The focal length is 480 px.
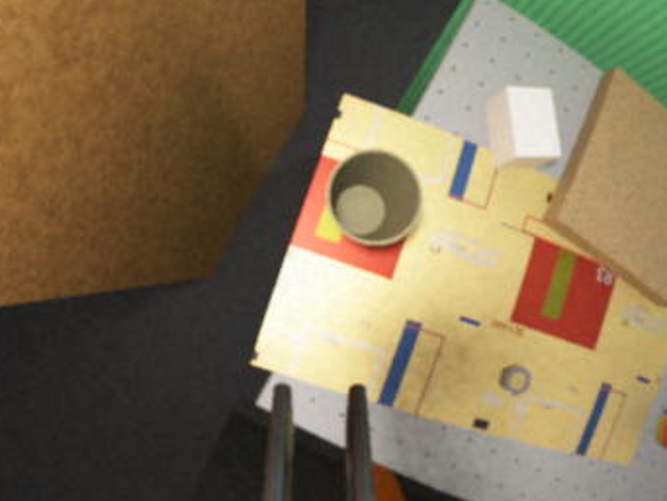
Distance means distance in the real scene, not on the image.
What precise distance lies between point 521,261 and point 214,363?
1.13m

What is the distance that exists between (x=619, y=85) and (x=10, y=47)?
622 millimetres

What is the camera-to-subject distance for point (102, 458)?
138.5 cm

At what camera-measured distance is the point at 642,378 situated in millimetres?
529

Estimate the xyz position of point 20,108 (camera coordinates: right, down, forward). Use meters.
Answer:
(-0.224, -0.104, 0.281)

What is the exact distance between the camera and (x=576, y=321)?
52.4 centimetres

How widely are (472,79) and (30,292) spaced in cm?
54.3

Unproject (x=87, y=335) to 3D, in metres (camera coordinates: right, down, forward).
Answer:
(-0.805, 0.273, 1.396)

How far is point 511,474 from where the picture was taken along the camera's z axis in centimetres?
51.4

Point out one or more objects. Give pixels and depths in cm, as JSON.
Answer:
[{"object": "nut", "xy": [509, 374], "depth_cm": 49.9}, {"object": "cup", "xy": [374, 196], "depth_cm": 50.9}, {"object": "box", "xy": [523, 128], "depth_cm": 45.7}]

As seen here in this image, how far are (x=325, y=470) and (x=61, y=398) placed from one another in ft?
3.01

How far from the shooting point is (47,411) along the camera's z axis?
4.516 feet

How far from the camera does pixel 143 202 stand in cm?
61.5

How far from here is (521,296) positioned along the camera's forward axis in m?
0.52

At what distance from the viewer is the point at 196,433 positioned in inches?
55.49
